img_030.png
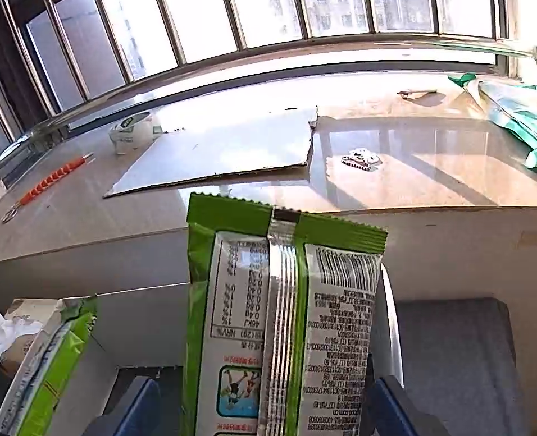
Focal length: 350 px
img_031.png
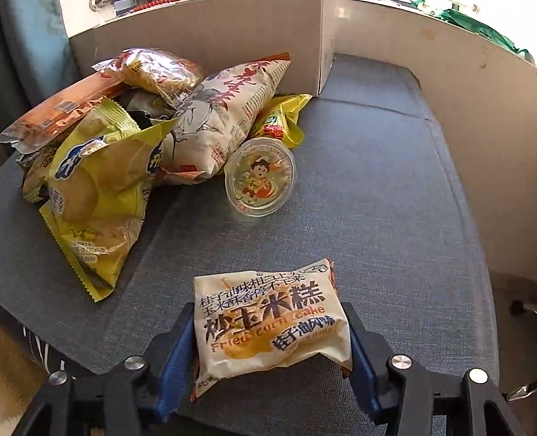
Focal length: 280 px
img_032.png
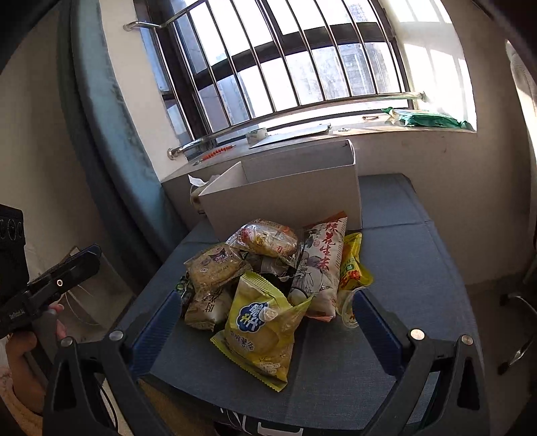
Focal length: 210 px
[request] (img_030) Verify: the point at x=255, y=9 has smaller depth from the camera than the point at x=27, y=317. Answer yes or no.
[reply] no
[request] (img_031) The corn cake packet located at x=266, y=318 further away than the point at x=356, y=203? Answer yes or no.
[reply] no
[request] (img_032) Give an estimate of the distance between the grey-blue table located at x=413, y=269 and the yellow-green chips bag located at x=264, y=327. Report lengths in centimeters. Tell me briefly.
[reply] Around 21.6 cm, point to point.
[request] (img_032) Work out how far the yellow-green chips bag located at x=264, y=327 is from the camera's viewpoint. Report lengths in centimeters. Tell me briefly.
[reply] Looks like 17.8 cm.
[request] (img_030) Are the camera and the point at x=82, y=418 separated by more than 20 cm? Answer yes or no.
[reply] yes
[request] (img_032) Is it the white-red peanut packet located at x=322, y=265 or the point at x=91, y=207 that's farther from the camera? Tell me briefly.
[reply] Probably the point at x=91, y=207.
